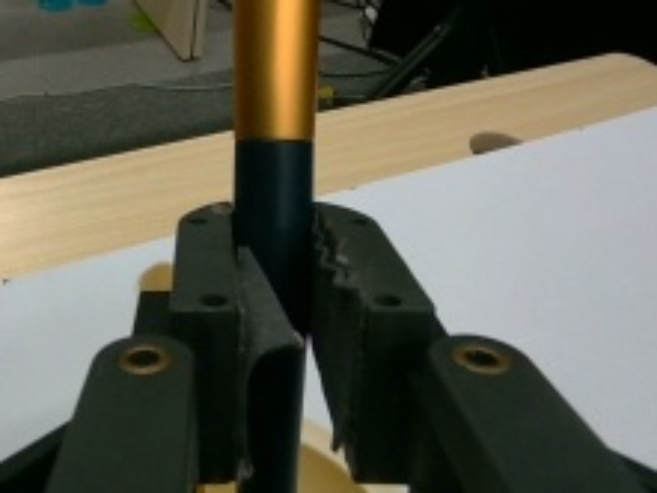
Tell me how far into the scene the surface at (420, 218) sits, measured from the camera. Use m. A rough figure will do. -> 0.38
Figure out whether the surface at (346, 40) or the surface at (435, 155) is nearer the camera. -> surface at (435, 155)
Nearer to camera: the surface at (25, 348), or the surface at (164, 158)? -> surface at (25, 348)
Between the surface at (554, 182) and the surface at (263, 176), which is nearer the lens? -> surface at (263, 176)
